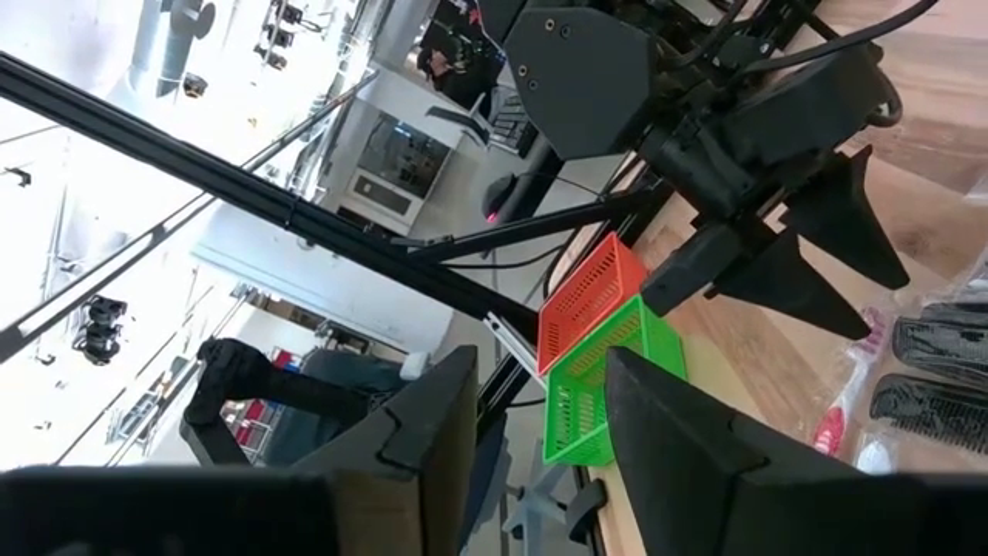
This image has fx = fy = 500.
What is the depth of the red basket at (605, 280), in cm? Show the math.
Physical size ≈ 15.5 cm
Opposite edges: (538, 349), (631, 255)
Size in pixels = √((631 - 538)² + (349 - 255)²) = 132 px
Depth = focal length · physical size / size in pixels = 500 · 15.5 / 132 = 58.7 cm
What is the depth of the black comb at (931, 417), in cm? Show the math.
Physical size ≈ 2.8 cm
Opposite edges: (926, 436), (941, 384)
Size in pixels = √((941 - 926)² + (436 - 384)²) = 54 px
Depth = focal length · physical size / size in pixels = 500 · 2.8 / 54 = 25.9 cm
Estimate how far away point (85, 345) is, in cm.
447.8
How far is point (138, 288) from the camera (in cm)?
468.7
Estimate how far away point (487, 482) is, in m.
1.604
